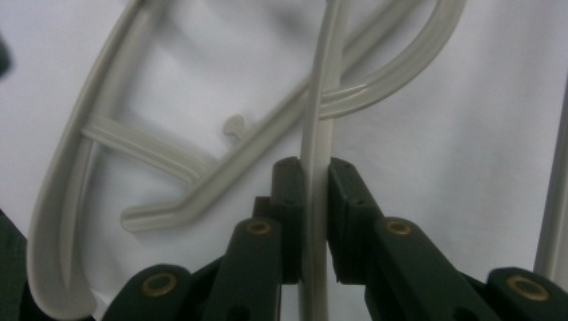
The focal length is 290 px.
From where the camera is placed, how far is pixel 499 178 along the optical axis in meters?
0.133

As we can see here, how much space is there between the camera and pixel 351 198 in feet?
0.258

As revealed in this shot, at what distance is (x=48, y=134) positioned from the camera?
0.419 ft

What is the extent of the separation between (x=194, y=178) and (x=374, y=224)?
3.18 inches

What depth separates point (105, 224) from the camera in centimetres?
12.6

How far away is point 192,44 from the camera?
0.133 metres

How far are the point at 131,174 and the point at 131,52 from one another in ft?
0.181

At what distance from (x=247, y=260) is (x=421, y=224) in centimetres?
9.9

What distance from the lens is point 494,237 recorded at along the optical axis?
0.131m

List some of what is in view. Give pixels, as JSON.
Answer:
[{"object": "thin hanger bar", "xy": [318, 126]}]

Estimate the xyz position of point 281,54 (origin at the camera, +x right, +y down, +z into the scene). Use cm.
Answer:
(0.0, -5.0, 13.4)

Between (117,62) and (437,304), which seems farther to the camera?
(117,62)

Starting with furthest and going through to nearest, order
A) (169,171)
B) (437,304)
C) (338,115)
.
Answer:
(169,171), (338,115), (437,304)

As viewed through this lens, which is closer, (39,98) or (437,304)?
(437,304)

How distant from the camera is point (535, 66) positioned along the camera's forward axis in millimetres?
138

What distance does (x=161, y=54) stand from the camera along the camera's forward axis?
132 millimetres

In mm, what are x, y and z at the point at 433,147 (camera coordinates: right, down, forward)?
(69, -6, 133)

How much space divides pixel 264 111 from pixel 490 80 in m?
0.108
